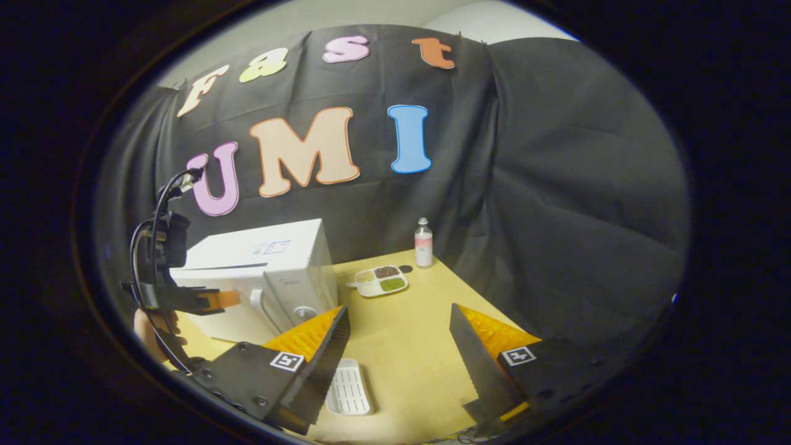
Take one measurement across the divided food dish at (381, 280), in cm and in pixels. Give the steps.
Actual span ≈ 17.1 cm
Opposite edges: (351, 287), (405, 276)
Span in the image = √((405 - 351)² + (287 - 276)²) = 55 px
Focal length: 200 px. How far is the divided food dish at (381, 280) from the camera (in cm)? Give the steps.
Distance = focal length · actual span / span in the image = 200 · 17.1 / 55 = 62.2 cm
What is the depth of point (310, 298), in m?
0.289
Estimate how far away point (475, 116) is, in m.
0.670
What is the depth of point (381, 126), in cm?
61.2
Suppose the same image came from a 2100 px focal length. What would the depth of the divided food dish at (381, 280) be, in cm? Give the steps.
Distance = focal length · actual span / span in the image = 2100 · 17.1 / 55 = 652.9 cm
